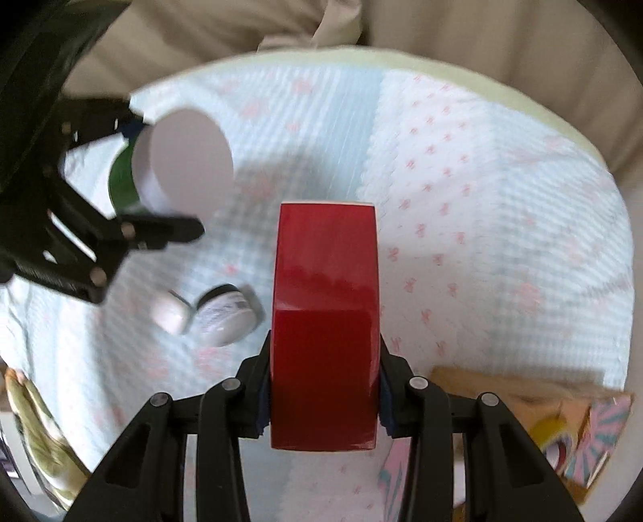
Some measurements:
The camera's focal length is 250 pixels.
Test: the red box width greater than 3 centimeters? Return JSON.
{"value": true}
